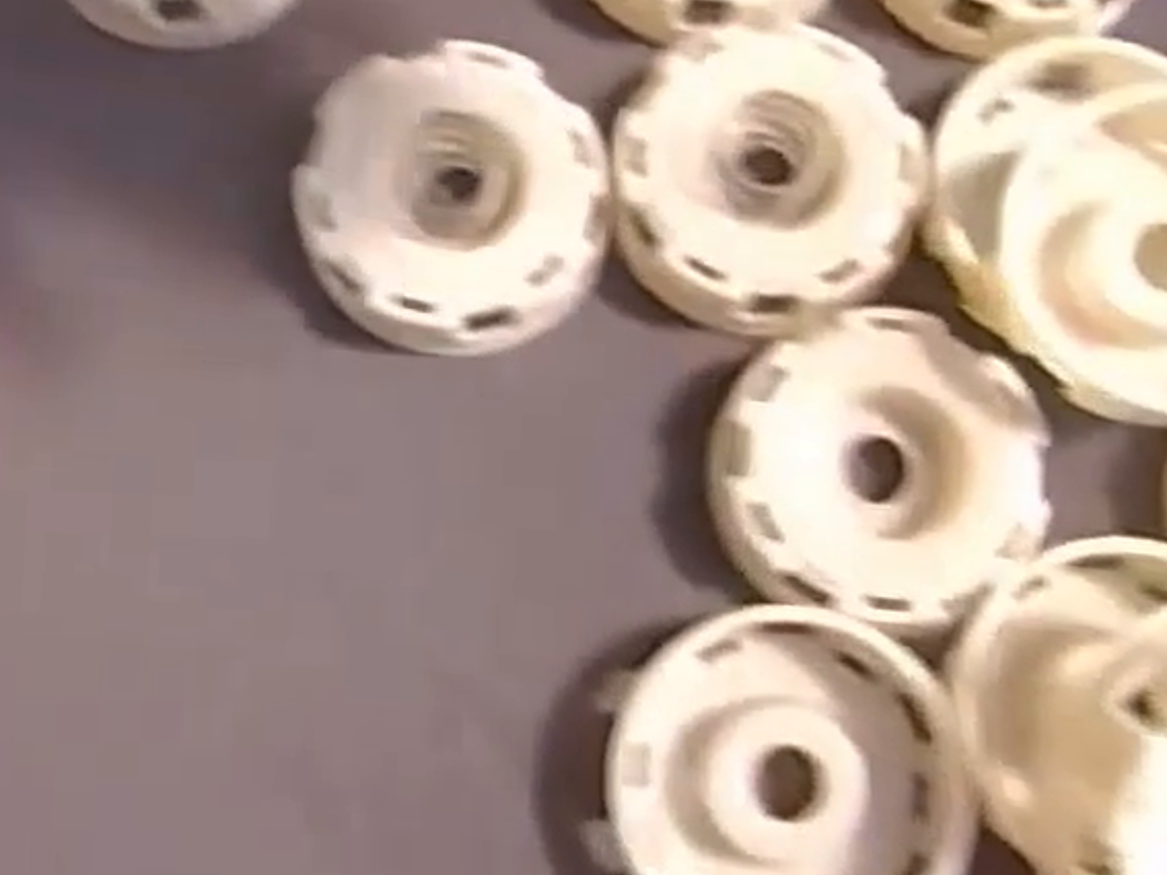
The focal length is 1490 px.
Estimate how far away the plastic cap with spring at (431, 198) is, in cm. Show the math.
Endpoints: (291, 198), (609, 198)
Physical span ≈ 7.0 cm
Span in pixels = 609 - 291 = 318 px
Distance from the camera = focal length × physical span / span in pixels = 1490 × 7.0 / 318 = 32.8 cm
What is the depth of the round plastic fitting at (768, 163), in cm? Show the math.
Endpoints: (612, 180), (927, 180)
Physical span ≈ 7.0 cm
Span in pixels = 927 - 612 = 315 px
Distance from the camera = focal length × physical span / span in pixels = 1490 × 7.0 / 315 = 33.1 cm
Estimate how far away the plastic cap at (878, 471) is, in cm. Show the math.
Endpoints: (705, 471), (1045, 471)
Physical span ≈ 7.2 cm
Span in pixels = 1045 - 705 = 340 px
Distance from the camera = focal length × physical span / span in pixels = 1490 × 7.2 / 340 = 31.6 cm
